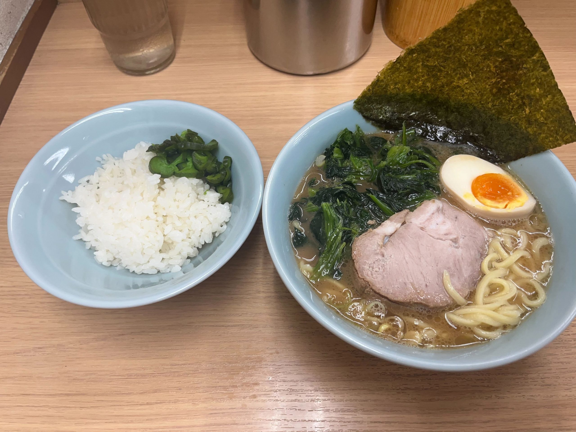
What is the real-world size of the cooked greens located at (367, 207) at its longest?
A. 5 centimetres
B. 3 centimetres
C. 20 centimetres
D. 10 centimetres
D. 10 centimetres
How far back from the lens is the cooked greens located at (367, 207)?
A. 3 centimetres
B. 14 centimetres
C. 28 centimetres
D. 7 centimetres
C. 28 centimetres
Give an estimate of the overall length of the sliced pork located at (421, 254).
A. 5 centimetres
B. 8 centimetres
B. 8 centimetres
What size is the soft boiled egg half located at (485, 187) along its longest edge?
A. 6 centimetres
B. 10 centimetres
A. 6 centimetres
